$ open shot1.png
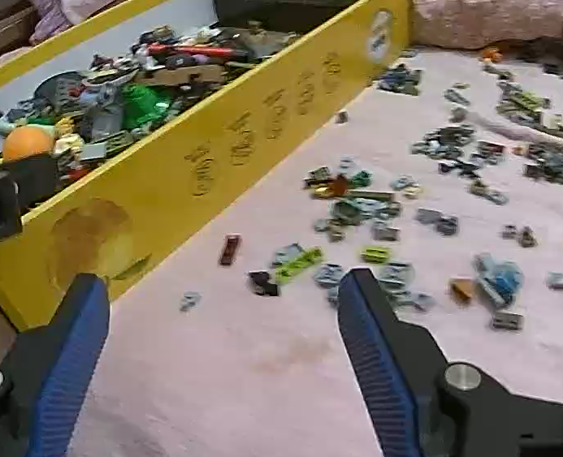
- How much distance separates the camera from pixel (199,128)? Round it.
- 12 inches
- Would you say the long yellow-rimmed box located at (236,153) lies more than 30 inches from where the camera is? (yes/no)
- No
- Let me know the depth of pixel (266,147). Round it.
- 15 inches
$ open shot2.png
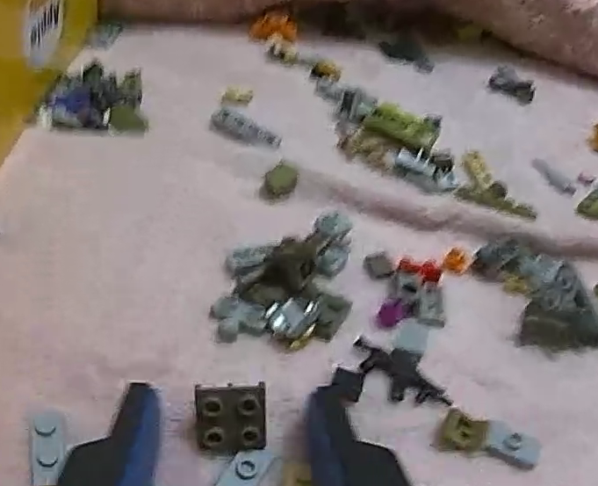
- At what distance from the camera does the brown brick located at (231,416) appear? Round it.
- 5 inches
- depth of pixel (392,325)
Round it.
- 6 inches
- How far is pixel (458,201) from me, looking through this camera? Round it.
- 8 inches
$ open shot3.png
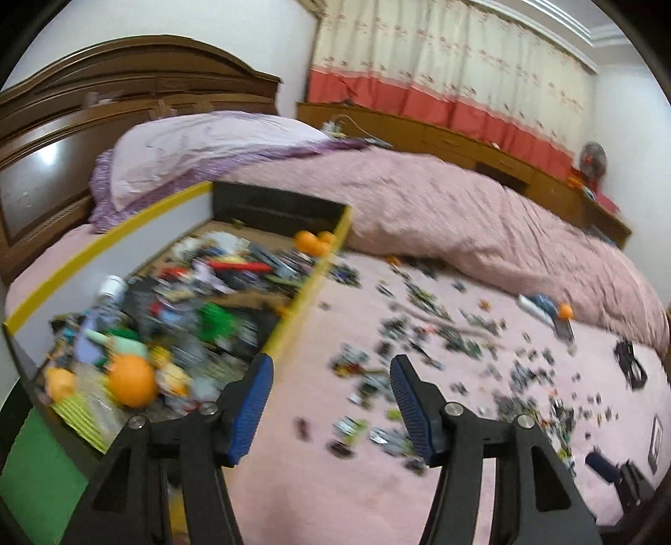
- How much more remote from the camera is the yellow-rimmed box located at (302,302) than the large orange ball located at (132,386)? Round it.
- 4 inches
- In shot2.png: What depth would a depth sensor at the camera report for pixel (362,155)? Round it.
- 9 inches
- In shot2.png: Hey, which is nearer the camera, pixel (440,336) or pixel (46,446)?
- Pixel (46,446)
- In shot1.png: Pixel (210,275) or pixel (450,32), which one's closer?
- Pixel (210,275)
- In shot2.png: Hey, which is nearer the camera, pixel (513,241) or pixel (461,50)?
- Pixel (513,241)
